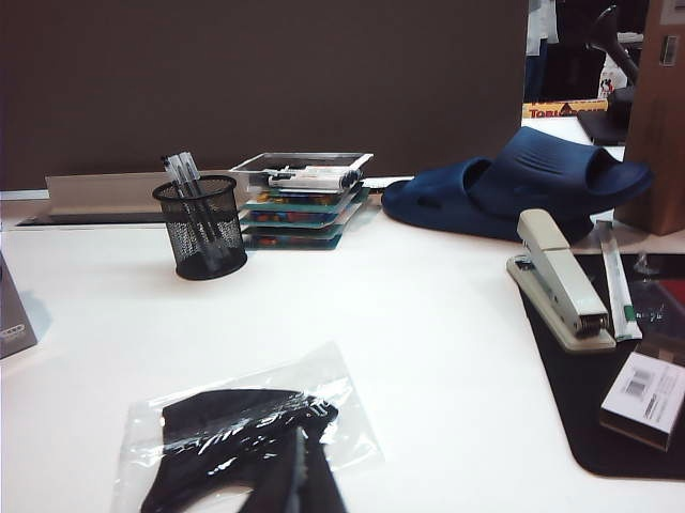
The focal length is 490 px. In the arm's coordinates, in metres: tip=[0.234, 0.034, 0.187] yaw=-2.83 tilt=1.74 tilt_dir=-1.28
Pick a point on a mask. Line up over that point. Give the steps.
Mask: pixel (215, 422)
Going straight down, the gripper lands: below the picture
Error right in the picture ≈ -0.103 m
Error up in the picture ≈ 0.197 m
Picture right, in the arm's axes = (cos(yaw), sin(yaw)) = (cos(-2.83), sin(-2.83)) = (-0.952, -0.307)
Picture up, in the arm's axes = (-sin(yaw), cos(yaw)) = (0.307, -0.952)
Move = error right × picture right + error up × picture up = -0.103 × (-0.952, -0.307) + 0.197 × (0.307, -0.952) = (0.159, -0.156) m
New position = tip + move = (0.234, 0.034) + (0.159, -0.156) = (0.393, -0.122) m
Length of the move = √(0.159² + (-0.156)²) = 0.223 m
Lined up already (within 0.02 m)? 0.223 ≥ 0.02, so no
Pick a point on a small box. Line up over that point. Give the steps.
Small box: pixel (644, 397)
Going straight down, the gripper lands: below the picture
Error right in the picture ≈ 0.178 m
Error up in the picture ≈ 0.179 m
Picture right, in the arm's axes = (cos(yaw), sin(yaw)) = (cos(-2.83), sin(-2.83)) = (-0.952, -0.307)
Picture up, in the arm's axes = (-sin(yaw), cos(yaw)) = (0.307, -0.952)
Move = error right × picture right + error up × picture up = 0.178 × (-0.952, -0.307) + 0.179 × (0.307, -0.952) = (-0.115, -0.225) m
New position = tip + move = (0.234, 0.034) + (-0.115, -0.225) = (0.119, -0.191) m
Length of the move = √((-0.115)² + (-0.225)²) = 0.253 m
Lined up already (within 0.02 m)? 0.253 ≥ 0.02, so no
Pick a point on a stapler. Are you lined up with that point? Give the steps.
Stapler: pixel (562, 282)
Going straight down, the gripper lands: below the picture
Error right in the picture ≈ 0.164 m
Error up in the picture ≈ 0.281 m
Picture right, in the arm's axes = (cos(yaw), sin(yaw)) = (cos(-2.83), sin(-2.83)) = (-0.952, -0.307)
Picture up, in the arm's axes = (-sin(yaw), cos(yaw)) = (0.307, -0.952)
Move = error right × picture right + error up × picture up = 0.164 × (-0.952, -0.307) + 0.281 × (0.307, -0.952) = (-0.070, -0.318) m
New position = tip + move = (0.234, 0.034) + (-0.070, -0.318) = (0.164, -0.284) m
Length of the move = √((-0.070)² + (-0.318)²) = 0.326 m
Lined up (within 0.02 m)? 0.326 ≥ 0.02, so no
